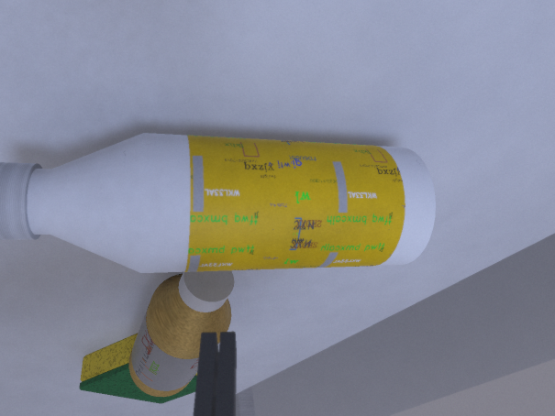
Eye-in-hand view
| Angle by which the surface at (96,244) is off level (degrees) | 26° |
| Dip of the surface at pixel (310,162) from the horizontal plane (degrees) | 86° |
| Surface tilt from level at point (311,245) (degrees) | 16° |
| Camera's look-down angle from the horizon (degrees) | 37° |
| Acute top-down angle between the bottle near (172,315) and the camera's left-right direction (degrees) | 66° |
